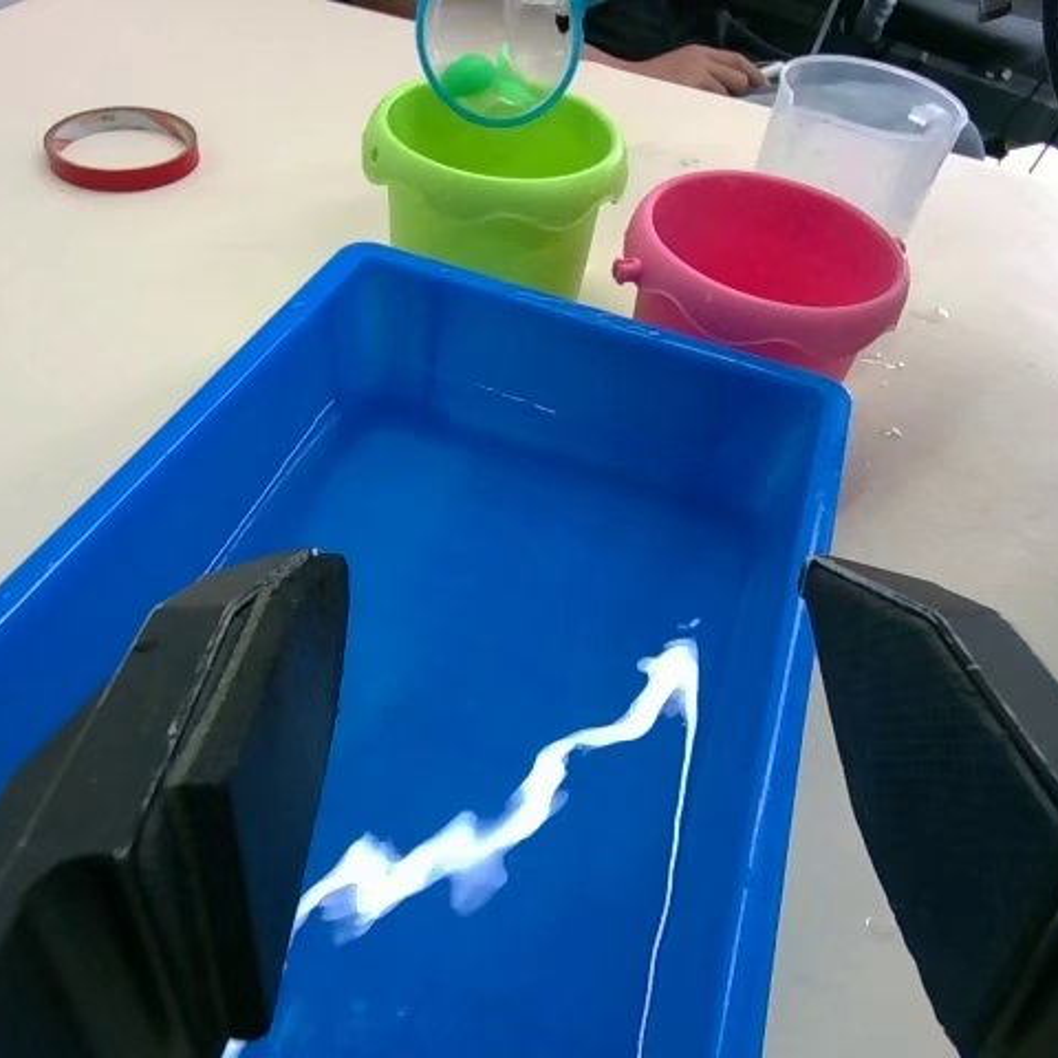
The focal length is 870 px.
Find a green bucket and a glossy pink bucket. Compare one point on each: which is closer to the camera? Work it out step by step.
Green bucket: at (499, 203), depth ~ 33.2 cm
Glossy pink bucket: at (759, 263), depth ~ 39.9 cm
Compare the depths: 33.2 < 39.9
Answer: green bucket
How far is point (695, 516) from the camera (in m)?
0.330
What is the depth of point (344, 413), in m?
0.332
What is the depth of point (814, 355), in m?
0.317
